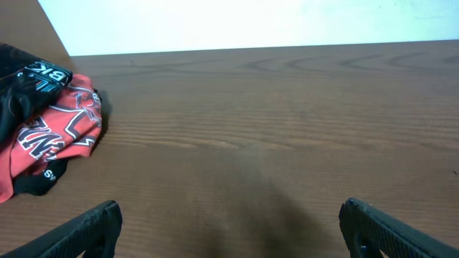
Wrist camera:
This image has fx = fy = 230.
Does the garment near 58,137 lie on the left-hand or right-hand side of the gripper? Left
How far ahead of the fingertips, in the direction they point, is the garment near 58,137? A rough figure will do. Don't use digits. Twenty centimetres
